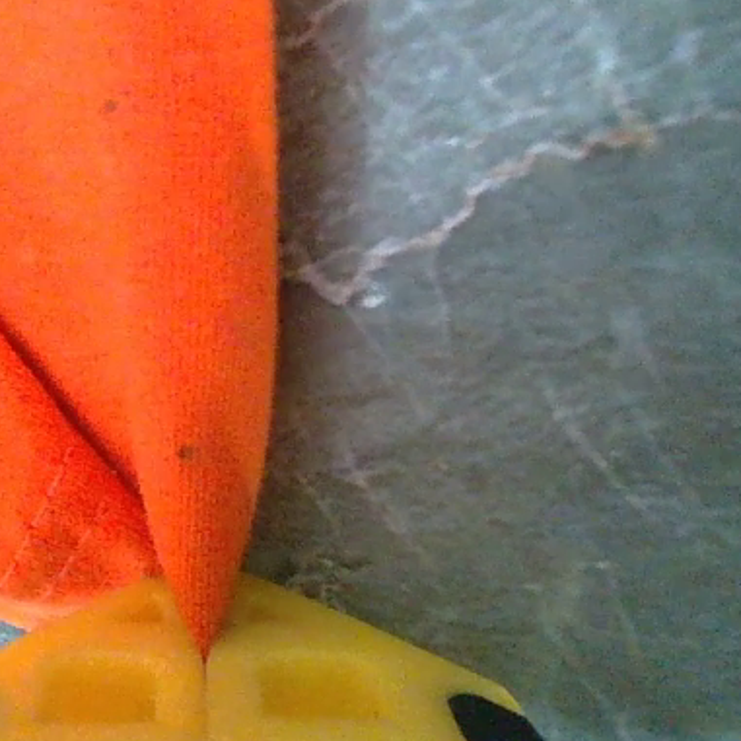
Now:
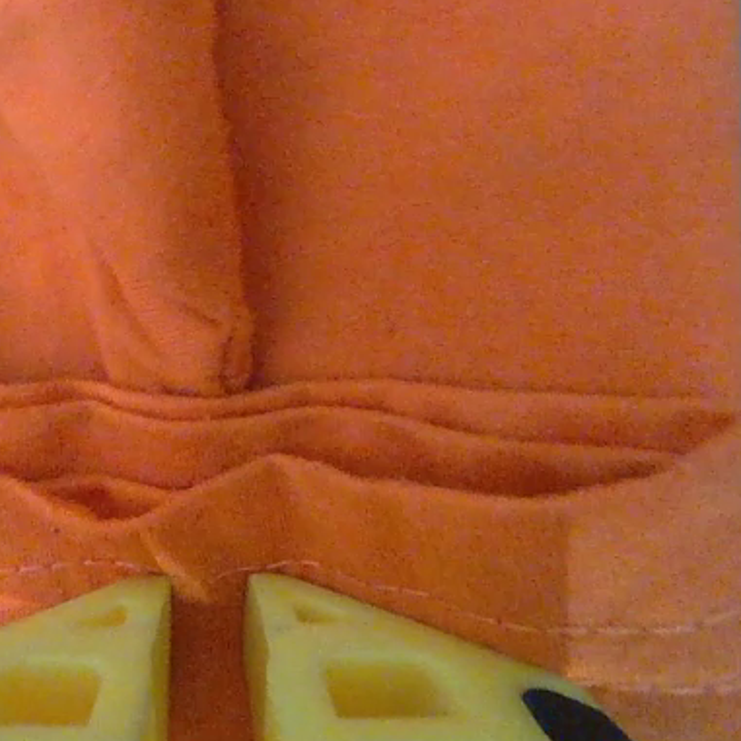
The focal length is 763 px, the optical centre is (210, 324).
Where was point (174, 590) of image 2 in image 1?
moved
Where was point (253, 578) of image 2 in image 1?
moved
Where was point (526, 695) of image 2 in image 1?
on the gripper
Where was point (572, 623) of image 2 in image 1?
moved
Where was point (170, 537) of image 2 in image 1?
moved
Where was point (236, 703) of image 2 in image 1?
moved
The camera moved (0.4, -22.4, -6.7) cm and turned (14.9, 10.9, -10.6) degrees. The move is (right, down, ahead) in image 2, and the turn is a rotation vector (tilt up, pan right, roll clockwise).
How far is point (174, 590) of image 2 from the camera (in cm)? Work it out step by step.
In image 1: it moved, so can't triangulate
Depth ≈ 9.0 cm
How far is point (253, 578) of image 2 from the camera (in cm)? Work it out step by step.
In image 1: it moved, so can't triangulate
Depth ≈ 8.8 cm
